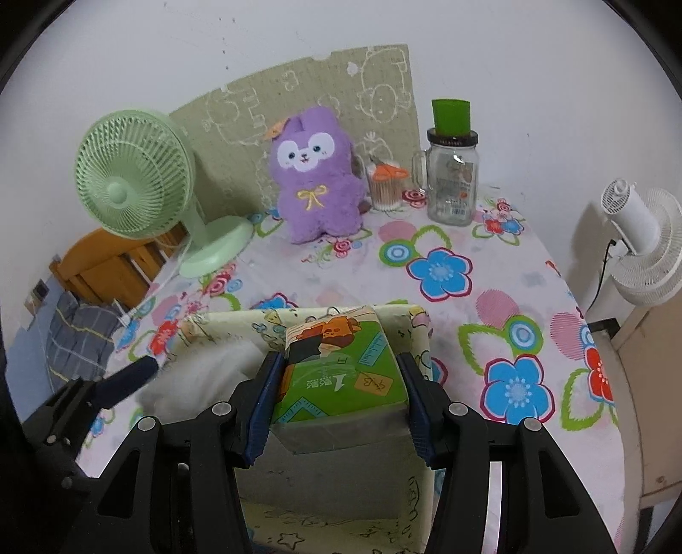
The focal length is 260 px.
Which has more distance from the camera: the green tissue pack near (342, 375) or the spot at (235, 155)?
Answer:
The spot at (235, 155).
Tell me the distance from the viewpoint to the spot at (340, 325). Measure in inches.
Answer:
~5.2 inches.
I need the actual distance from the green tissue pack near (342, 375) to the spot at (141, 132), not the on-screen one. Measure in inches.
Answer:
~13.9 inches.
